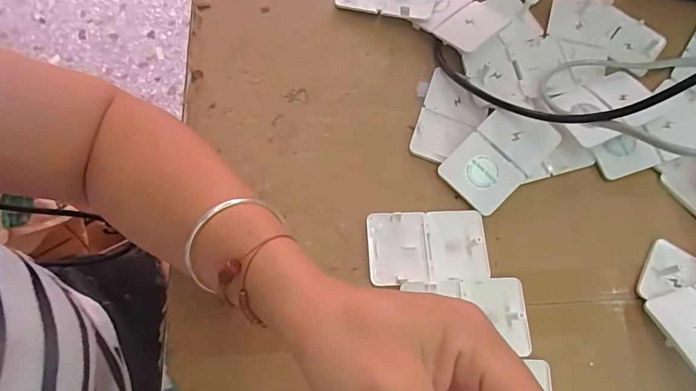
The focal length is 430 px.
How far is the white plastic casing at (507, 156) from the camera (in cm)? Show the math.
Opposite edges: (468, 202), (548, 122)
Actual size ≈ 8.6 cm
Apparent size = √((548 − 468)² + (202 − 122)²) = 113 px
Distance from the camera = focal length × actual size / apparent size = 430 × 8.6 / 113 = 32.7 cm
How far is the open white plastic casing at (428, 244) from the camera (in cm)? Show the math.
Opposite edges: (368, 251), (485, 242)
Actual size ≈ 8.5 cm
Apparent size = √((485 − 368)² + (251 − 242)²) = 117 px
Distance from the camera = focal length × actual size / apparent size = 430 × 8.5 / 117 = 31.2 cm
